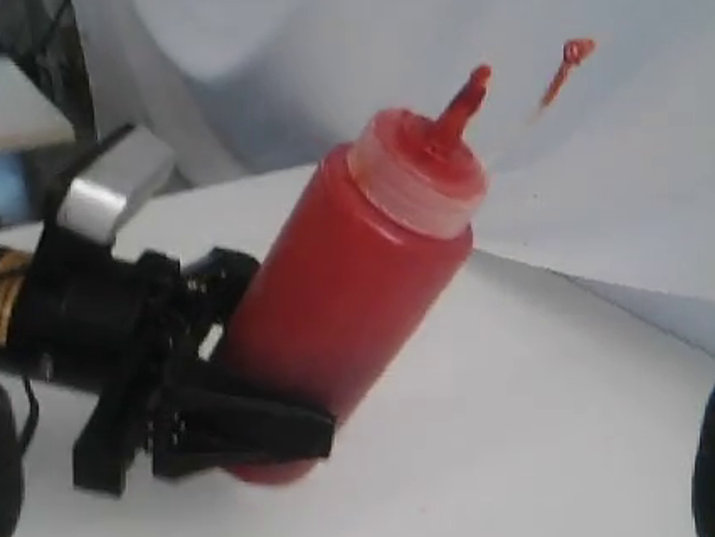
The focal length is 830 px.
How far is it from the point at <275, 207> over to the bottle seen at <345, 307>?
58.0 cm.

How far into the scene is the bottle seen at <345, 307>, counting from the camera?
31.0 cm.

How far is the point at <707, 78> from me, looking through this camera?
57.6 cm.

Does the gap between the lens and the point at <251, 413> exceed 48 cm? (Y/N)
N.

